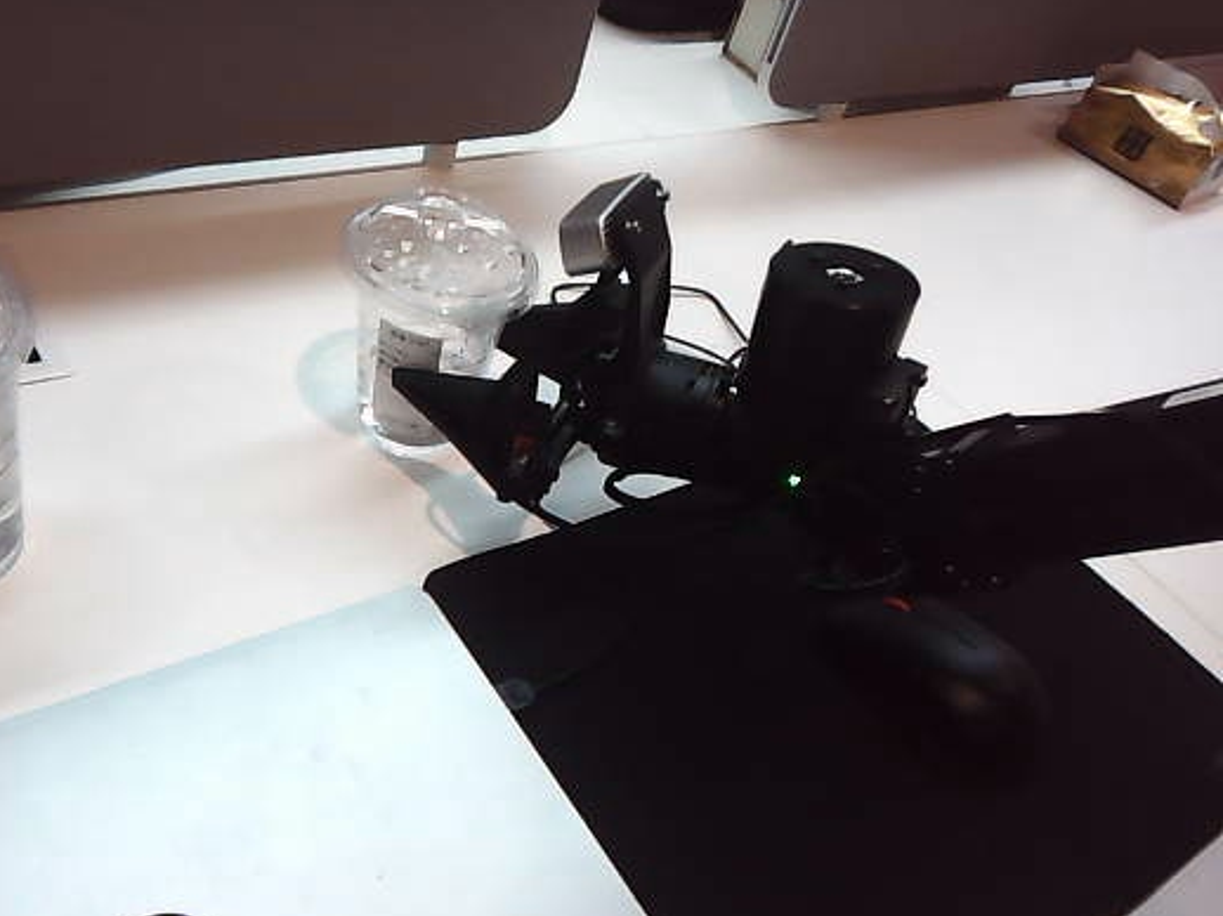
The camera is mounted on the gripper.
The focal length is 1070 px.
For a narrow frame that holds only half the photo, right or left, which half should go in so the black mouse is excluded?
left
In a copy of this image mirrored left-to-right, is the black mouse to the left or right of the laptop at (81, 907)?
left
If y counts upward from the bottom of the image, does min(y of the laptop, y of the black mouse) equal the y of the laptop?
yes
Plotting raw top-origin pixel (x, y) centers on a standard y-up chart, which point sits nearer the chart's top, the black mouse or the laptop?
the laptop
Does dragging the laptop leftward take it away from the middle of the image?
yes
